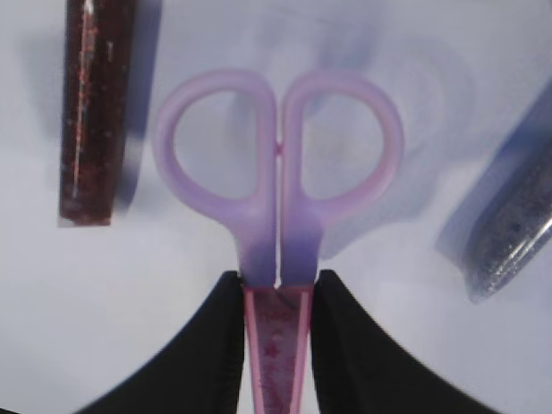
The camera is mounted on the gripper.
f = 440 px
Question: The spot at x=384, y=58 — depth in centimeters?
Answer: 10.5

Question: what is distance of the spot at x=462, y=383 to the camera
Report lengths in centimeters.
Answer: 16.7

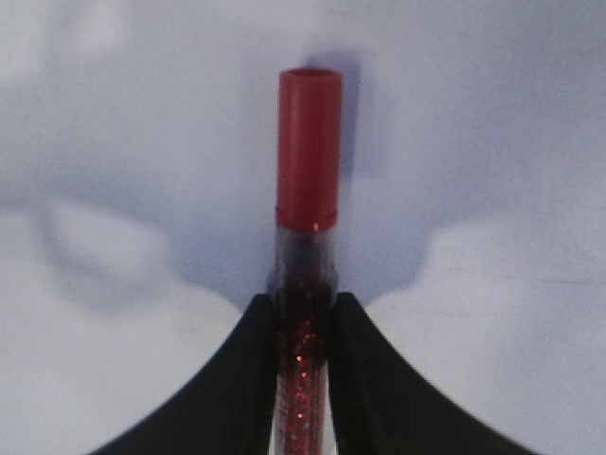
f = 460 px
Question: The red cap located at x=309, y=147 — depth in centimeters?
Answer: 9.3

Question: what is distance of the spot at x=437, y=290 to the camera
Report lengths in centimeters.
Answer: 12.0

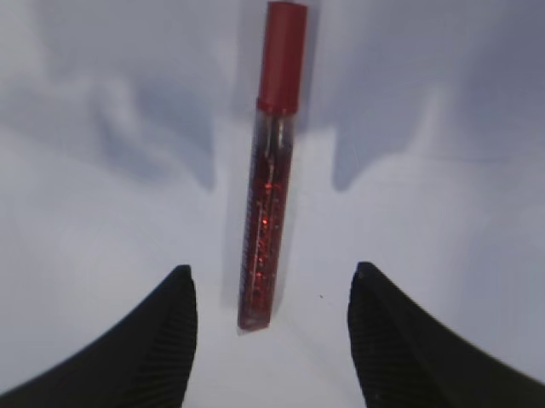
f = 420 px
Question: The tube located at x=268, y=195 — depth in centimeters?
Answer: 14.9

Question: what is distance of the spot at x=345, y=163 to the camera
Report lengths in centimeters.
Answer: 15.4

